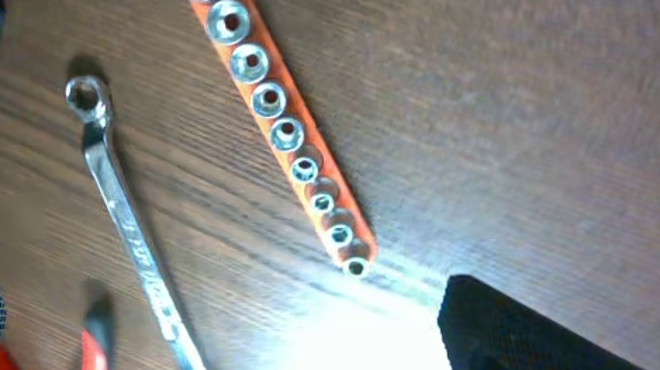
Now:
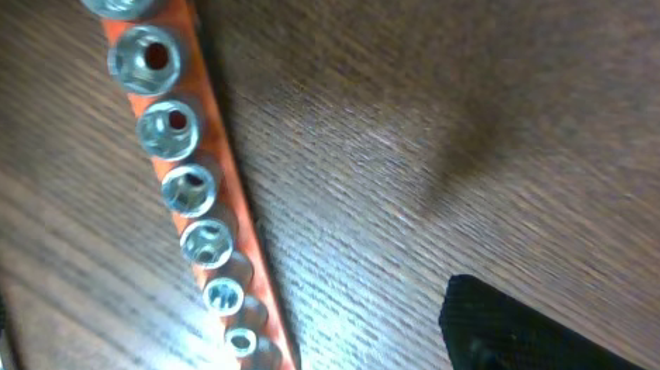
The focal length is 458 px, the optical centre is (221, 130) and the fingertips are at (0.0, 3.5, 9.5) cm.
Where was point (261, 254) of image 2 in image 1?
[327, 149]
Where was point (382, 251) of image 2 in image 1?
[414, 132]
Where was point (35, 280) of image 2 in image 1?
[173, 206]
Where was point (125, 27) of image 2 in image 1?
[211, 5]
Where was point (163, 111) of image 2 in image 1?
[242, 56]
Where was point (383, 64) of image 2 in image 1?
out of view
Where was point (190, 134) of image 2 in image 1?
[262, 63]
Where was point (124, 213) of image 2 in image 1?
[226, 142]
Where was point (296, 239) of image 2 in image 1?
[349, 136]
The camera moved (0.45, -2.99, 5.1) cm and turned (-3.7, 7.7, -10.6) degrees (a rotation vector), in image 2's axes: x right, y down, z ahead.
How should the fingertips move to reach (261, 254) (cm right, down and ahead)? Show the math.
Match in image 1: (327, 149)
Lens distortion: small
With the camera's turn undone = (327, 149) rotated by (3.7, -7.7, 10.6) degrees = (261, 133)
Disparity in y = 133 - 254 = -121 px
Pixels from centre = 133 - 130 = 3 px
Depth = (focal length · move down - pixels from centre · move ahead) / disparity = (458 · (-2.99) - 3 · 5.1) / (-121) = (-1369.42 - 15.3) / (-121) = -1384.72 / (-121) = 11.4 cm
Right of the camera = (x - centre x) · depth / focal length = (261 - 221) · 11.4 / 458 = 1.0 cm
Down from the camera = (y - centre y) · depth / focal length = (254 - 130) · 11.4 / 458 = 3.1 cm
Offset = (right, down, depth) - fingertips = (1.0, 3.1, 11.4) - (0.0, 3.5, 9.5) = (1.0, -0.4, 1.9) cm
Between the fingers? no
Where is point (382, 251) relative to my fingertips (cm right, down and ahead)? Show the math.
Match in image 1: (414, 132)
Lens distortion: small
With the camera's turn undone = (414, 132) rotated by (3.7, -7.7, 10.6) degrees = (344, 131)
Disparity in y = 131 - 251 = -120 px
Pixels from centre = 131 - 130 = 1 px
Depth = (focal length · move down - pixels from centre · move ahead) / disparity = (458 · (-2.99) - 1 · 5.1) / (-120) = (-1369.42 - 5.1) / (-120) = -1374.52 / (-120) = 11.5 cm
Right of the camera = (x - centre x) · depth / focal length = (382 - 221) · 11.5 / 458 = 4.0 cm
Down from the camera = (y - centre y) · depth / focal length = (251 - 130) · 11.5 / 458 = 3.0 cm
Offset = (right, down, depth) - fingertips = (4.0, 3.0, 11.5) - (0.0, 3.5, 9.5) = (4.0, -0.5, 2.0) cm
Between the fingers? no
